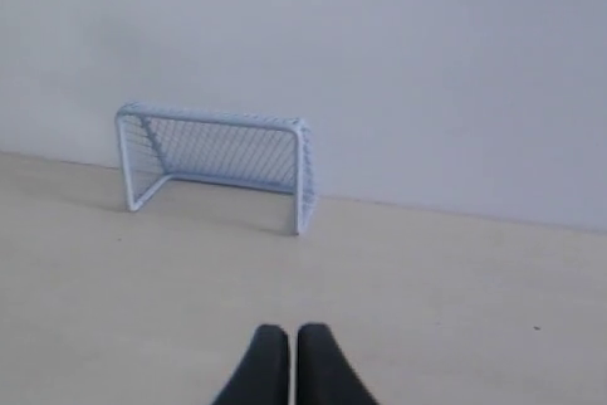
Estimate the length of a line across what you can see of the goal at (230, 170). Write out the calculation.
True span ≈ 20.6 cm
Endpoints: (120, 160), (313, 178)
Span in pixels = √((313 − 120)² + (178 − 160)²) = 194 px
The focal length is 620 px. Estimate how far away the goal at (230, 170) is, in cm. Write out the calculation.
Distance from the camera = focal length × true span ÷ span in pixels = 620 × 20.6 ÷ 194 = 65.8 cm
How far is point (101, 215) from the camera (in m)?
0.69
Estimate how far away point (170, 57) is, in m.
0.69
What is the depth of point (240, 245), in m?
0.64
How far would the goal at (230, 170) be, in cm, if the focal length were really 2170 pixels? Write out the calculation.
Distance from the camera = focal length × true span ÷ span in pixels = 2170 × 20.6 ÷ 194 = 230.4 cm
